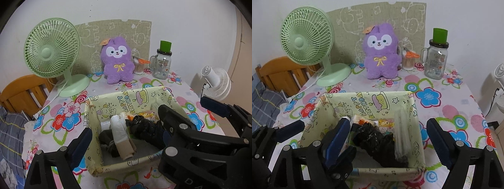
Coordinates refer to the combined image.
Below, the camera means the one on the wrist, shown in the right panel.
<question>Find the distance between the purple plush bunny at pixel <381, 54> and the camera. Report lengths in centimetres. Use a full sentence.</question>
<answer>The purple plush bunny at pixel <381, 54> lies at roughly 39.2 centimeters from the camera.</answer>
<question>Width of the purple plush bunny at pixel <381, 54> please. Report lengths in centimetres. Use a full sentence.</question>
<answer>The span of the purple plush bunny at pixel <381, 54> from edge to edge is 12.2 centimeters.</answer>
<question>I'm wondering how far the crumpled black bag at pixel <375, 138> is from the purple plush bunny at pixel <381, 54>. Report lengths in centimetres. Use a full sentence.</question>
<answer>The distance from the purple plush bunny at pixel <381, 54> to the crumpled black bag at pixel <375, 138> is 29.3 centimeters.</answer>
<question>How far does the camera sit from the pale yellow cartoon-print box at pixel <370, 100>, in centimetres? Use a full sentence.</question>
<answer>Relative to the camera, the pale yellow cartoon-print box at pixel <370, 100> sits at a depth of 23.2 centimeters.</answer>
